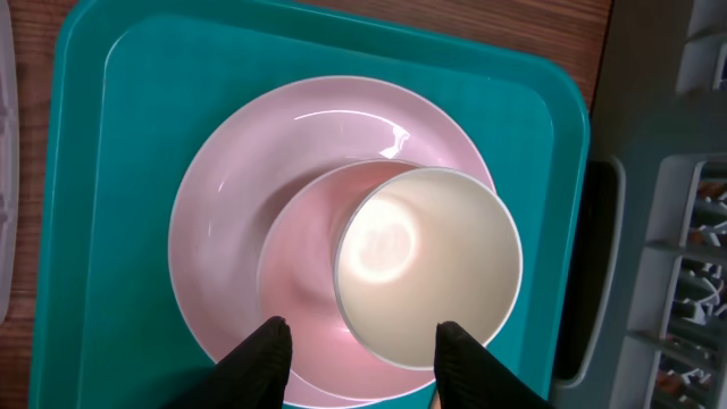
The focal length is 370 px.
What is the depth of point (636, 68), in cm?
23.0
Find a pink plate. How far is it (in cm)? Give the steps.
Pixel: (326, 123)
Opposite edges: (170, 272), (432, 104)
Size in the image = √((432 - 170)² + (272 - 104)²) = 311 px
Actual size ≈ 16.7 cm
Distance from the camera = focal length · actual size / size in the image = 370 · 16.7 / 311 = 19.9 cm
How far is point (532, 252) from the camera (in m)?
0.252
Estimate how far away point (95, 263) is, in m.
0.197
